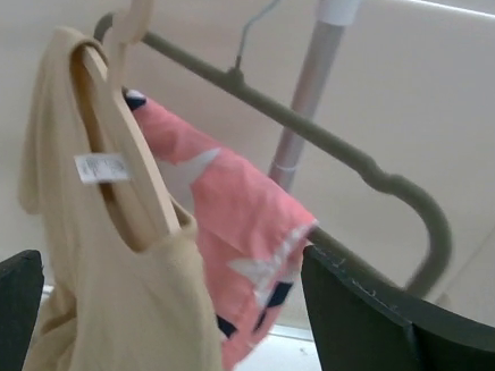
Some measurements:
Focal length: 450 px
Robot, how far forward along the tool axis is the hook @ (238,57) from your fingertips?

about 36.4 centimeters

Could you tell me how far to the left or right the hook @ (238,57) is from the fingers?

right 6.5 centimeters

